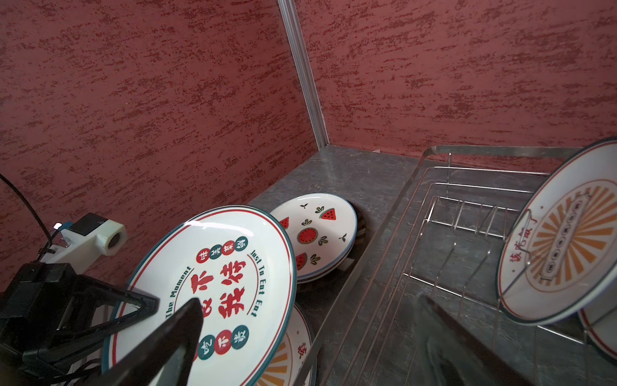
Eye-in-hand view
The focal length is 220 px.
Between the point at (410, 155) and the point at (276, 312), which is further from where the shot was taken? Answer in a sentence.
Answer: The point at (410, 155) is the more distant one.
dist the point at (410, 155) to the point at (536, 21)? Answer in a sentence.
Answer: I get 32.4 cm.
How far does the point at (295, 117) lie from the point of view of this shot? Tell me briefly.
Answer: About 75.5 cm.
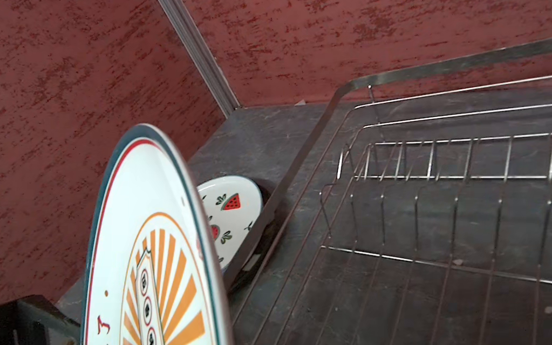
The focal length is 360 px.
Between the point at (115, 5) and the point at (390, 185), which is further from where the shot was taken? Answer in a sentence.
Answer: The point at (115, 5) is the more distant one.
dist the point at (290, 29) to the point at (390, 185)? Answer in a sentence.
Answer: I get 35.1 cm.
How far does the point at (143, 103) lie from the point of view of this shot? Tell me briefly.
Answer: About 79.0 cm.
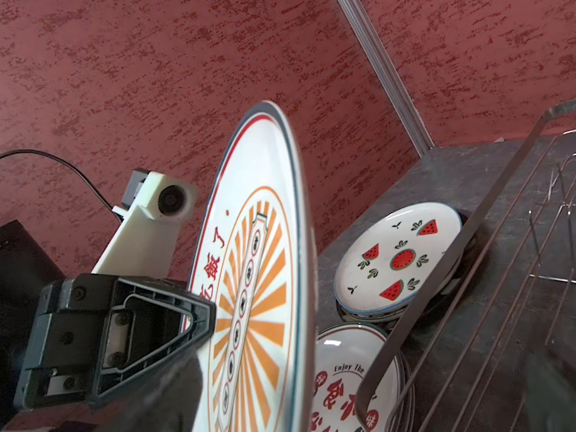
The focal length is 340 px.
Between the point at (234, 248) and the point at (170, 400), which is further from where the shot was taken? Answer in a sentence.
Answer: The point at (234, 248) is the more distant one.
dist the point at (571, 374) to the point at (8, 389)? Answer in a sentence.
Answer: I get 37.1 cm.
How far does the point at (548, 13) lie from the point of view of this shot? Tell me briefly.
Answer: About 42.0 cm.
